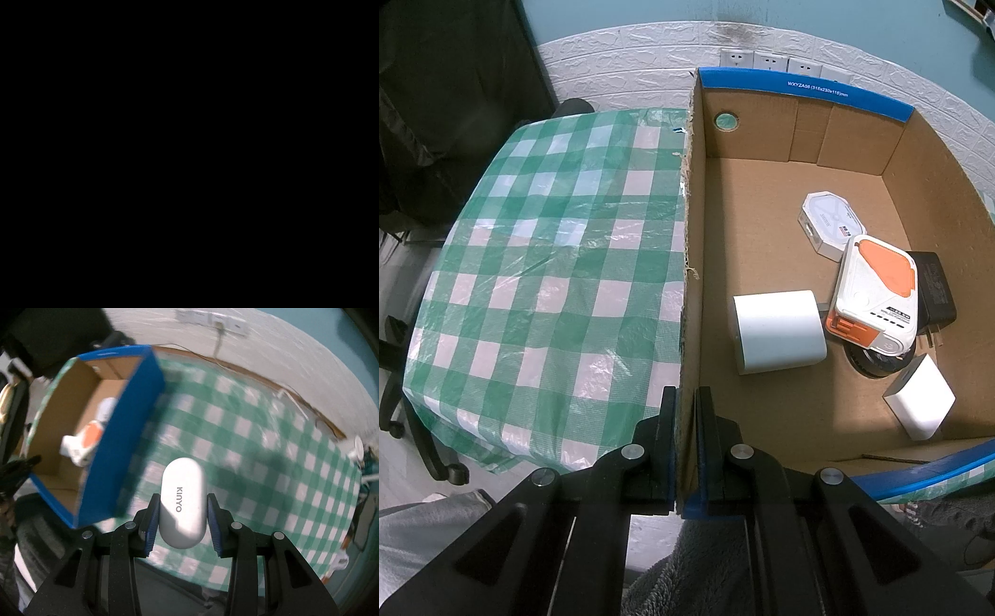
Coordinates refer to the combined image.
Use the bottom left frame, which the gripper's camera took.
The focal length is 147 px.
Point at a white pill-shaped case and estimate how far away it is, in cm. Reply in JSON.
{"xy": [182, 500], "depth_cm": 10.9}
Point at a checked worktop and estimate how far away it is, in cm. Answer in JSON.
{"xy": [272, 474], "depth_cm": 24.8}
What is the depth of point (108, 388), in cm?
31.1
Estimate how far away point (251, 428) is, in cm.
25.7
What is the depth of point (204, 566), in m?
0.219
